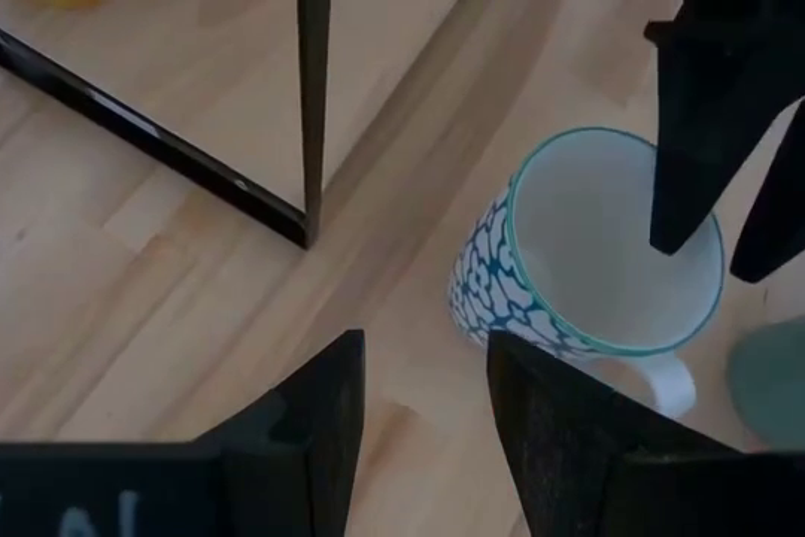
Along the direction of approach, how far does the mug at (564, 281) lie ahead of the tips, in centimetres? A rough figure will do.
That'd be 9 centimetres.
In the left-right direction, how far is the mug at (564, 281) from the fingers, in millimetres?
From here, 59 millimetres to the right.
